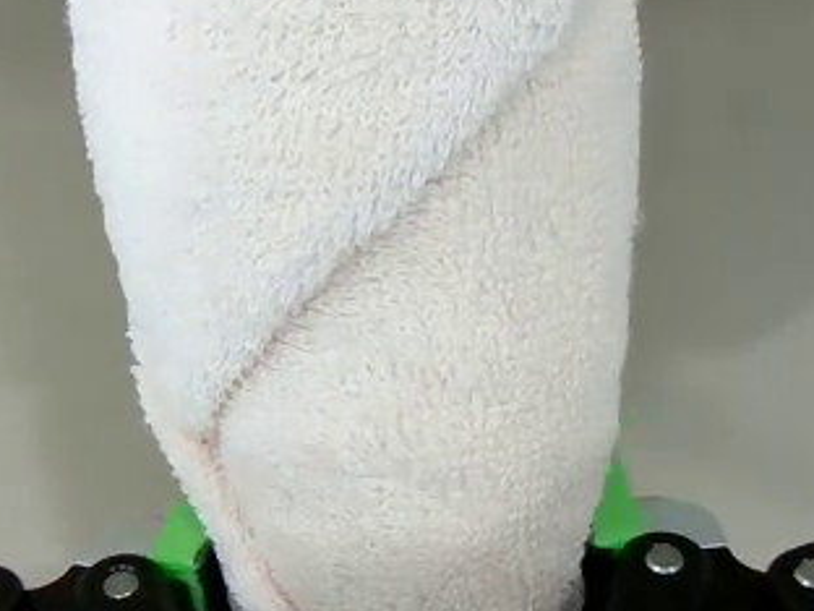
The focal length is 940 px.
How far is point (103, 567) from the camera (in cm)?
10.2
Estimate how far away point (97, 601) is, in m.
0.096
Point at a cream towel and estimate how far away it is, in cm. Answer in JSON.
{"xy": [358, 147], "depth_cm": 9.3}
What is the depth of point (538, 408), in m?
0.102
